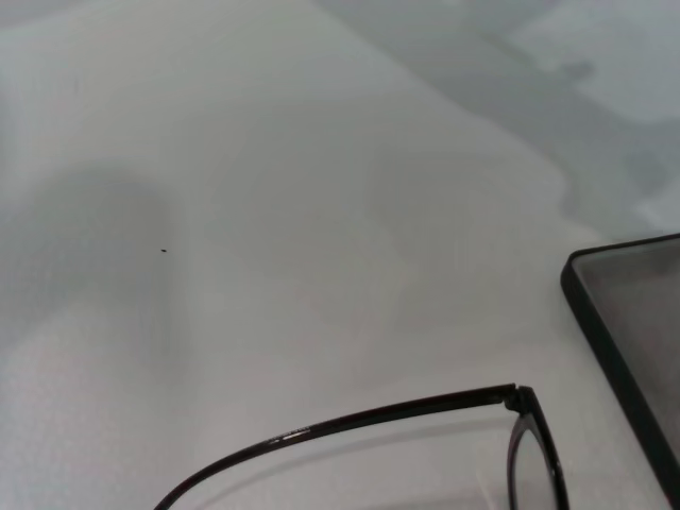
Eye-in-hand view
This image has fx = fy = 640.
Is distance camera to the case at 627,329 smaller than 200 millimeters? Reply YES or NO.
NO
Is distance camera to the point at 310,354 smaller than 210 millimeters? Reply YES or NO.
NO
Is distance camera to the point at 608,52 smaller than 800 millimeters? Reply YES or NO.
YES
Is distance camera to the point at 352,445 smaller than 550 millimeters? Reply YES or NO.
YES
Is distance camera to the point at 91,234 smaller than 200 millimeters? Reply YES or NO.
NO
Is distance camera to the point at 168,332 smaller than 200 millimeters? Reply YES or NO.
NO
